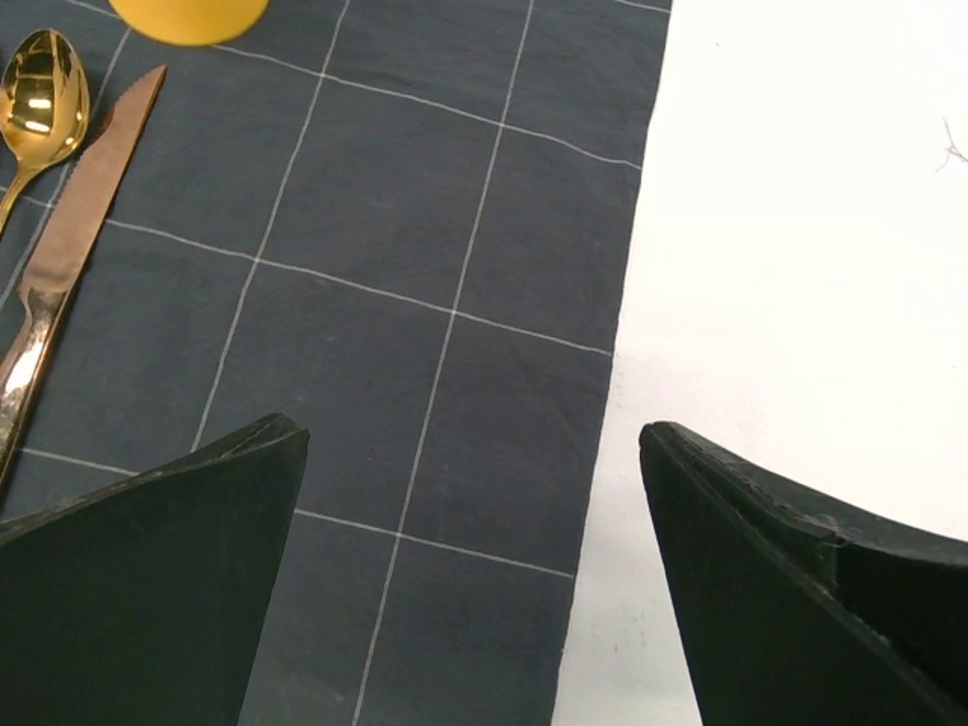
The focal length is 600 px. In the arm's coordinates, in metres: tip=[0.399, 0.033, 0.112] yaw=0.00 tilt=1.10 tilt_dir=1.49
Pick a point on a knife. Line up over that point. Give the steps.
Knife: at (55, 265)
Going straight down, the gripper lands at: (434, 456)
Offset right in the image ≈ -0.156 m
Offset up in the image ≈ 0.074 m
Image right, in the arm's axes = (cos(yaw), sin(yaw)) = (cos(0.00), sin(0.00)) = (1.000, 0.000)
Image up, in the arm's axes = (-sin(yaw), cos(yaw)) = (0.000, 1.000)
Move = offset right · image right + offset up · image up = -0.156 · (1.000, 0.000) + 0.074 · (0.000, 1.000) = (-0.156, 0.074) m
New position = tip + move = (0.399, 0.033) + (-0.156, 0.074) = (0.243, 0.107) m
Distance to move = √((-0.156)² + 0.074²) = 0.173 m
Lined up before moving (within 0.02 m)? 0.173 ≥ 0.02, so no
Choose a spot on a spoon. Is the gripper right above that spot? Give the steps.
Spoon: at (46, 97)
Going straight down, the gripper lands at: (434, 456)
Offset right in the image ≈ -0.161 m
Offset up in the image ≈ 0.138 m
Image right, in the arm's axes = (cos(yaw), sin(yaw)) = (cos(0.00), sin(0.00)) = (1.000, 0.000)
Image up, in the arm's axes = (-sin(yaw), cos(yaw)) = (0.000, 1.000)
Move = offset right · image right + offset up · image up = -0.161 · (1.000, 0.000) + 0.138 · (0.000, 1.000) = (-0.161, 0.138) m
New position = tip + move = (0.399, 0.033) + (-0.161, 0.138) = (0.238, 0.171) m
Distance to move = √((-0.161)² + 0.138²) = 0.212 m
Lined up (within 0.02 m)? 0.212 ≥ 0.02, so no
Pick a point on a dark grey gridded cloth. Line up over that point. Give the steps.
Dark grey gridded cloth: at (365, 238)
Going straight down, the gripper lands at: (434, 456)
Offset right in the image ≈ -0.032 m
Offset up in the image ≈ 0.095 m
Image right, in the arm's axes = (cos(yaw), sin(yaw)) = (cos(0.00), sin(0.00)) = (1.000, 0.000)
Image up, in the arm's axes = (-sin(yaw), cos(yaw)) = (0.000, 1.000)
Move = offset right · image right + offset up · image up = -0.032 · (1.000, 0.000) + 0.095 · (0.000, 1.000) = (-0.032, 0.095) m
New position = tip + move = (0.399, 0.033) + (-0.032, 0.095) = (0.367, 0.128) m
Distance to move = √((-0.032)² + 0.095²) = 0.100 m
Lined up before moving (within 0.02 m)? 0.100 ≥ 0.02, so no
